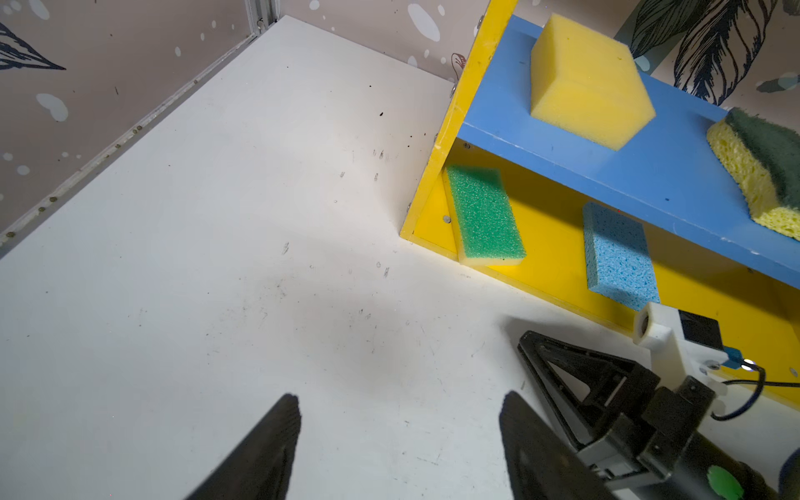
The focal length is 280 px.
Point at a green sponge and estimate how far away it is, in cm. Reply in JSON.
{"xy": [483, 212], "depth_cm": 30.3}
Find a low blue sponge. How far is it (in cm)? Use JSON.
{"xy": [618, 251], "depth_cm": 32.9}
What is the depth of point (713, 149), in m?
0.243
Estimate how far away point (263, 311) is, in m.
0.238
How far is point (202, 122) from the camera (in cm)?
32.2
